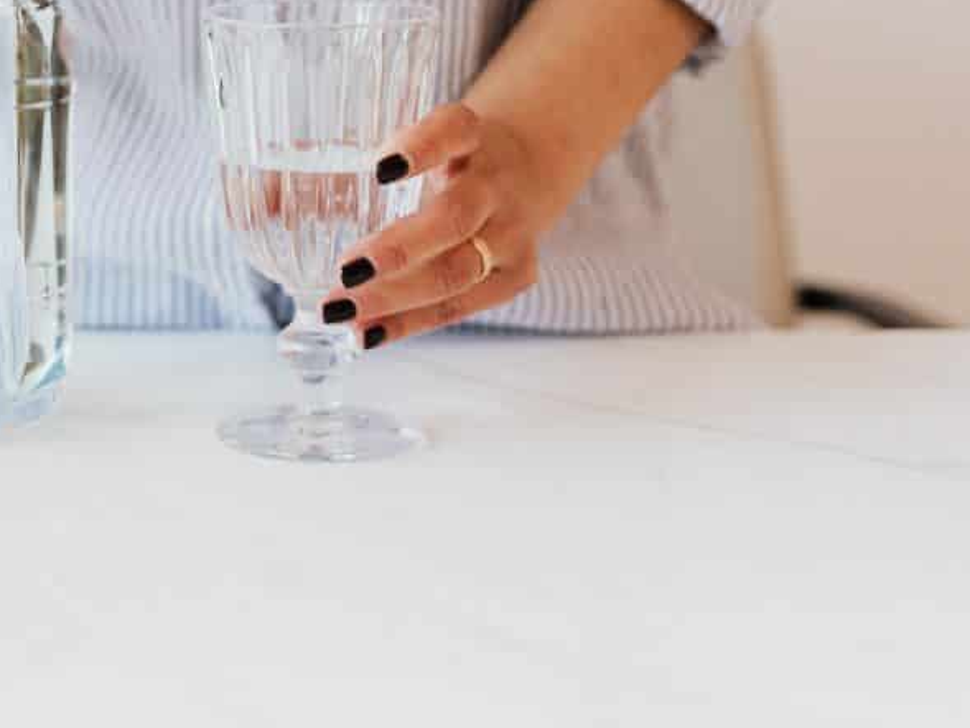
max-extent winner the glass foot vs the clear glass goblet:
The clear glass goblet
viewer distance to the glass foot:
1.129 metres
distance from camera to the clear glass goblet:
1.103 metres
